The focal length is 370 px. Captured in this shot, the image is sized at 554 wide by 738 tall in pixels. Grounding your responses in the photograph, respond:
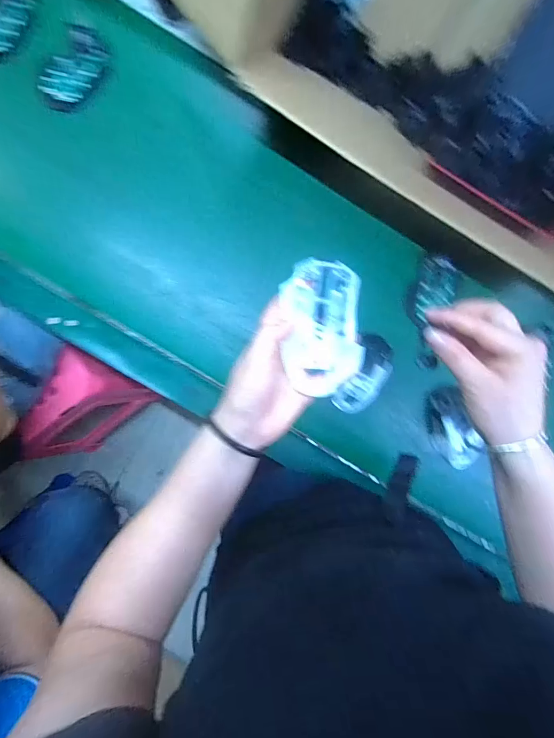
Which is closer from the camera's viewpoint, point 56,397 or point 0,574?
point 0,574

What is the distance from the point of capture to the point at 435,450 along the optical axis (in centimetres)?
54.9

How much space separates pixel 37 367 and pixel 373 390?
0.60m

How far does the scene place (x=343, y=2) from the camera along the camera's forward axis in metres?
0.47

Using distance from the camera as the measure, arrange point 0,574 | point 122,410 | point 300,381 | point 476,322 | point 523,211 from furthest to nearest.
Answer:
point 122,410, point 0,574, point 523,211, point 300,381, point 476,322

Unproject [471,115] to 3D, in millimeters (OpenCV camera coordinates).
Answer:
(224, -292, 429)

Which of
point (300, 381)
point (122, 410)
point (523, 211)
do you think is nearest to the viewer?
point (300, 381)

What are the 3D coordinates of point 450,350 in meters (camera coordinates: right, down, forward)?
(0.138, -0.014, 0.293)

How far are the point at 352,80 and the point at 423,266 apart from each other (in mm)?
271

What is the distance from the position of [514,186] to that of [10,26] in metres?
0.71

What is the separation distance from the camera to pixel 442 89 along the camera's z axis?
1.648ft

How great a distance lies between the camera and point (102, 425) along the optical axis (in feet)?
3.59

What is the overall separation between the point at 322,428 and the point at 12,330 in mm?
546

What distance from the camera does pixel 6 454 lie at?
803mm

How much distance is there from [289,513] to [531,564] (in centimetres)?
23.1

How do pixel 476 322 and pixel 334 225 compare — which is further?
pixel 334 225

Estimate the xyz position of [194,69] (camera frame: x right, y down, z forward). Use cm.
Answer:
(-12.0, -43.2, 53.7)

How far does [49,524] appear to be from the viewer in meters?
0.68

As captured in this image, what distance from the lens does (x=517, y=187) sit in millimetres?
475

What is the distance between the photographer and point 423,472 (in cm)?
55.5

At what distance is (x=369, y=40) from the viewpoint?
0.50m

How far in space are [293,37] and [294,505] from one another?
1.968 feet
